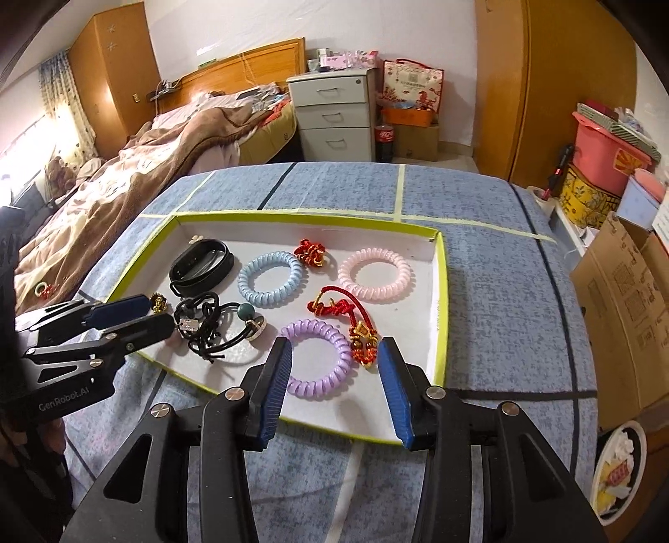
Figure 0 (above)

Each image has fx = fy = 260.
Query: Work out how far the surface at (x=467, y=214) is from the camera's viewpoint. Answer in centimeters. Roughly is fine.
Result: Estimated at 23 centimetres.
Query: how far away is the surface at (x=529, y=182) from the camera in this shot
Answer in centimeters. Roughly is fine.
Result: Roughly 72 centimetres from the viewpoint.
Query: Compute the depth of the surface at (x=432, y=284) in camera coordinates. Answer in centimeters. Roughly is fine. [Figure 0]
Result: It's about 18 centimetres away.
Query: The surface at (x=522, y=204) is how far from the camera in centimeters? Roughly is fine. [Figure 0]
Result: It's roughly 24 centimetres from the lens.
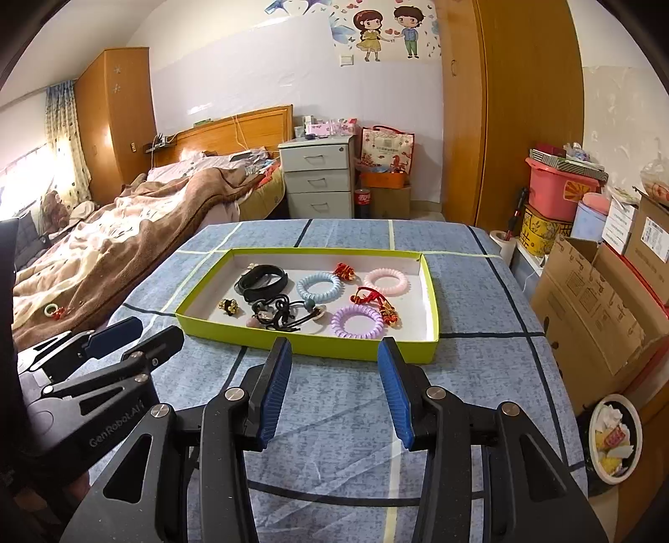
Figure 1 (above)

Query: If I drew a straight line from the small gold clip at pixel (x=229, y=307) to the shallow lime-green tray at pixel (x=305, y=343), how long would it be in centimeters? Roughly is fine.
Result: Close to 12 centimetres.
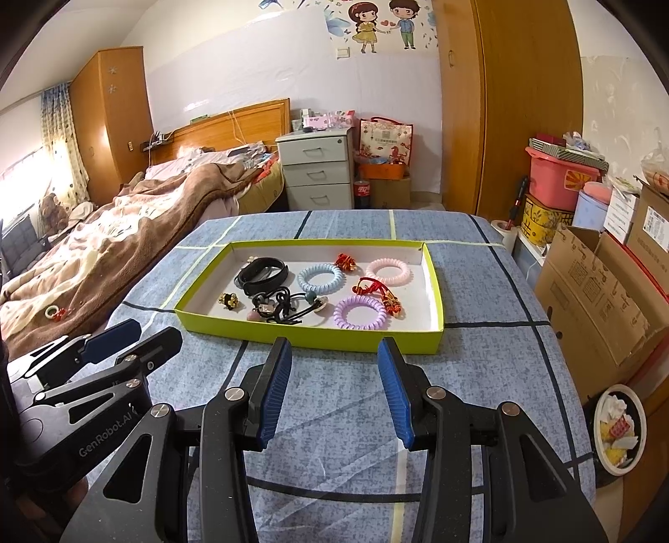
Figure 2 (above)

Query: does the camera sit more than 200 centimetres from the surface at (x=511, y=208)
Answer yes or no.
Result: no
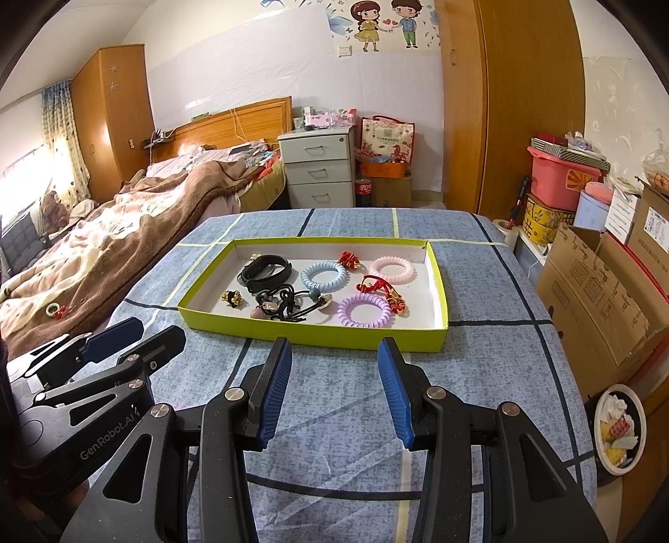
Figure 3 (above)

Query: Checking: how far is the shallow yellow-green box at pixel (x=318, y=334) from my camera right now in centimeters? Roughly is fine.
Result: The shallow yellow-green box at pixel (x=318, y=334) sits about 22 centimetres away.
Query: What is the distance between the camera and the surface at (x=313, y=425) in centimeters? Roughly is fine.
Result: Somewhere near 17 centimetres.
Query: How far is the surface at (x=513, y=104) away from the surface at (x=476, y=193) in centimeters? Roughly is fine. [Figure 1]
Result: Around 45 centimetres.
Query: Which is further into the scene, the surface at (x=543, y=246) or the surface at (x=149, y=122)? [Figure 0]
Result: That's the surface at (x=149, y=122).
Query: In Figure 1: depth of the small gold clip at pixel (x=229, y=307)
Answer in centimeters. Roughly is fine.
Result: I'd estimate 28 centimetres.
